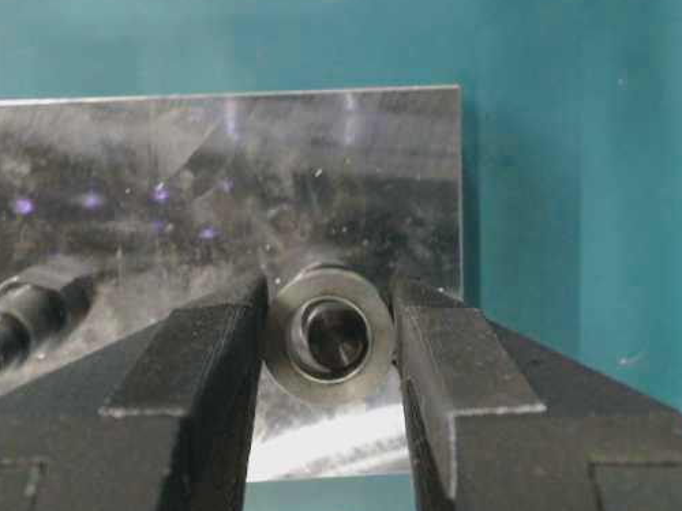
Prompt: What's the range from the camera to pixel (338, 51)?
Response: ~23.6 centimetres

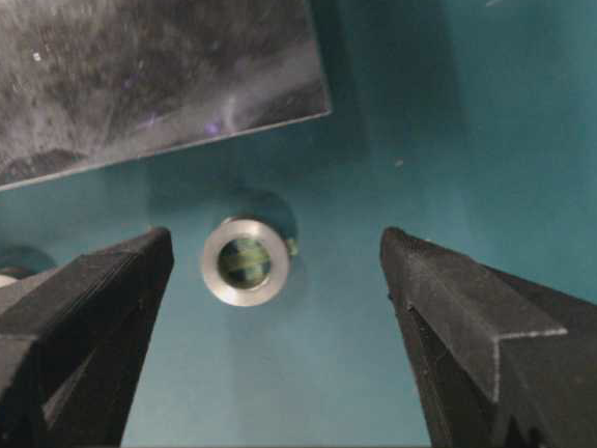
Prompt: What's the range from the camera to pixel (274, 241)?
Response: ~19.4 centimetres

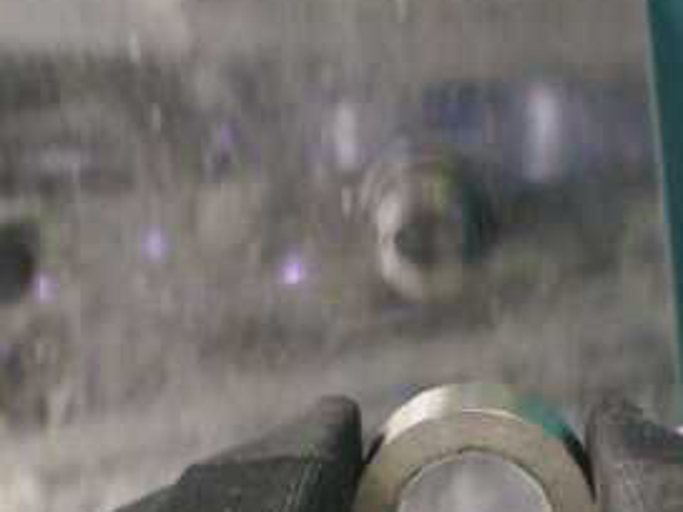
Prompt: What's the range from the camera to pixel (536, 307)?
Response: ~24.2 centimetres

